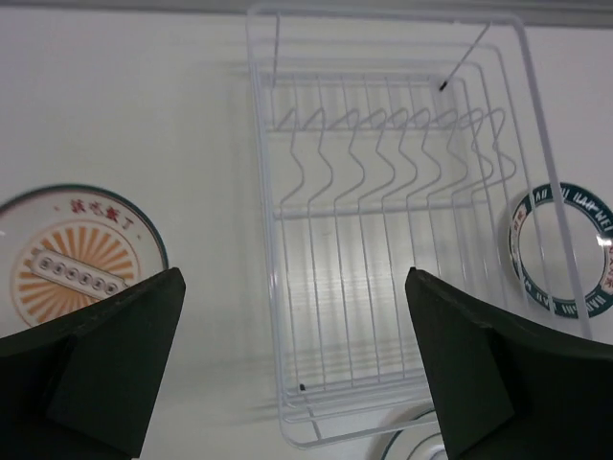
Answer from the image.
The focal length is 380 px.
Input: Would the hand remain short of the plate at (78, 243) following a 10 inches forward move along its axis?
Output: no
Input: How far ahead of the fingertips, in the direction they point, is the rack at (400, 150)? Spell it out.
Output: twelve inches
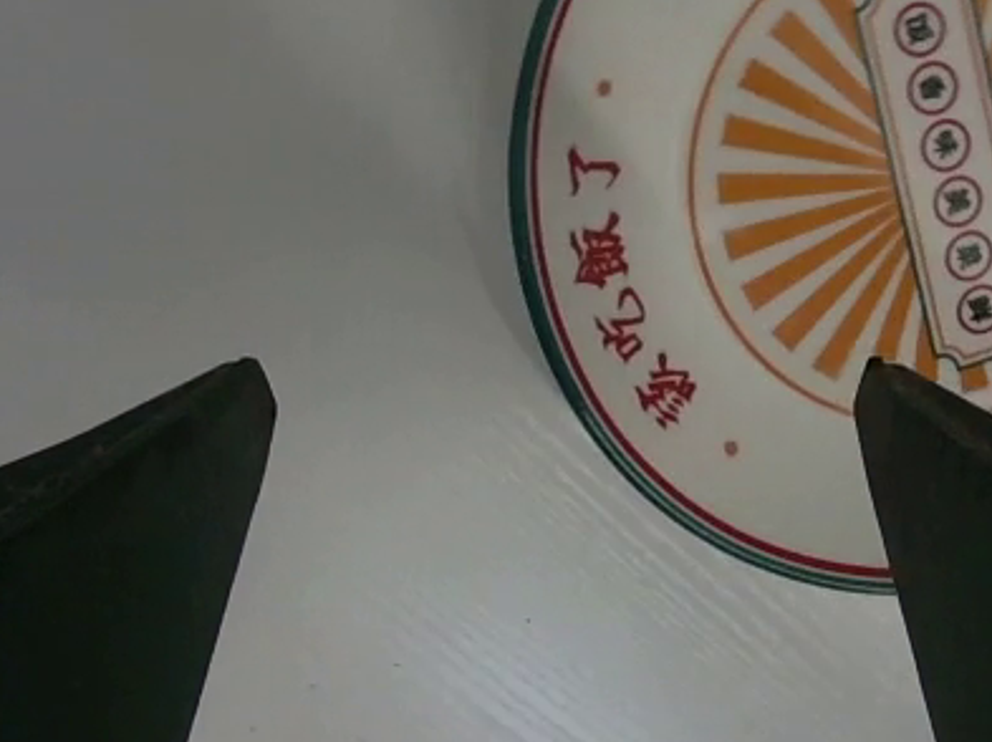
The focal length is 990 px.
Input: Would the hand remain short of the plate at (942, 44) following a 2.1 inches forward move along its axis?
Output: yes
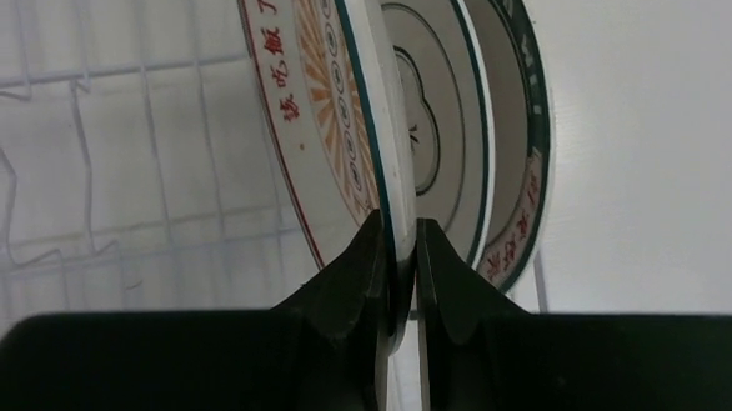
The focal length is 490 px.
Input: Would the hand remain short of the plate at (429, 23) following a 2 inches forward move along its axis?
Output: yes
